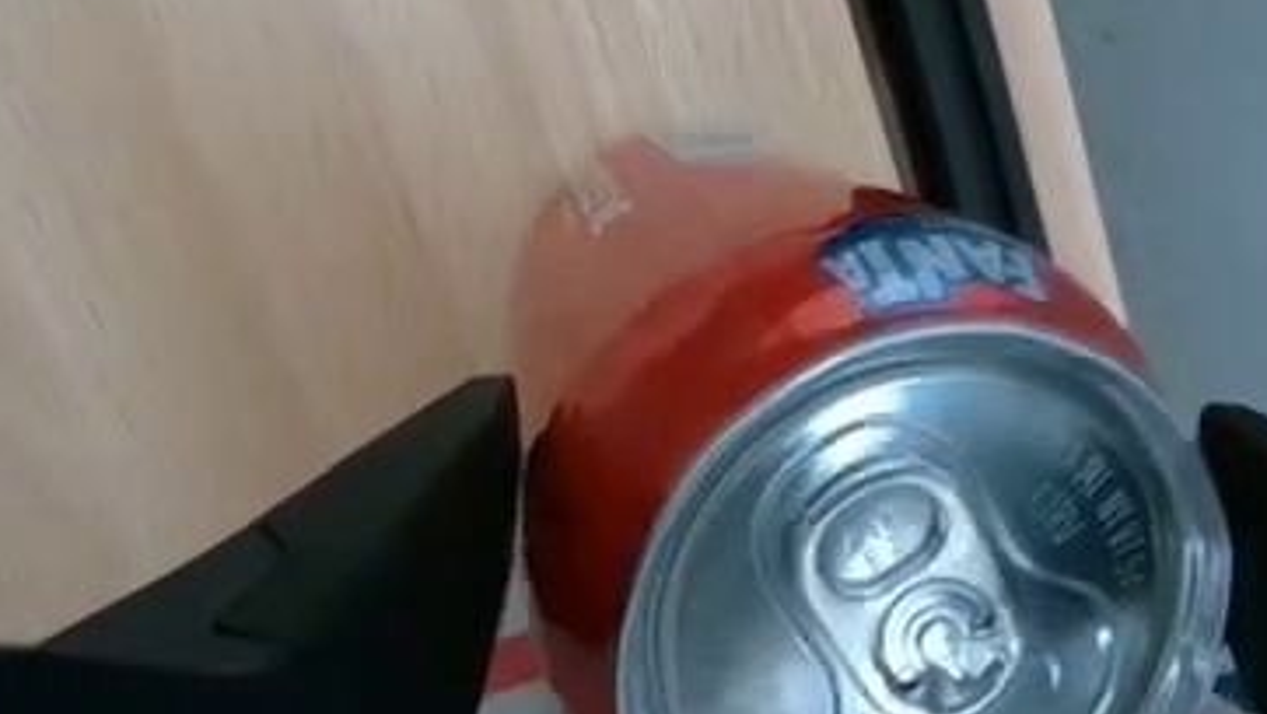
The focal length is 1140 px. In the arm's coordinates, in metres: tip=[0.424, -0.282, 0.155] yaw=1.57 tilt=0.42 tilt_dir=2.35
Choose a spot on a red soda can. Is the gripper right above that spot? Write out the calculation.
Red soda can: at (855, 558)
Going straight down, the gripper lands at: (873, 458)
Gap right in the picture ≈ -0.008 m
Gap up in the picture ≈ -0.005 m
Picture right, in the arm's axes = (cos(yaw), sin(yaw)) = (cos(1.57), sin(1.57)) = (0.001, 1.000)
Picture up, in the arm's axes = (-sin(yaw), cos(yaw)) = (-1.000, 0.001)
Move = gap right · picture right + gap up · picture up = -0.008 · (0.001, 1.000) + (-0.005) · (-1.000, 0.001) = (0.005, -0.008) m
Target = tip + move = (0.424, -0.282) + (0.005, -0.008) = (0.429, -0.290) m
Length of the move = √(0.005² + (-0.008)²) = 0.009 m
Lined up (within 0.02 m)? 0.009 < 0.02, so yes
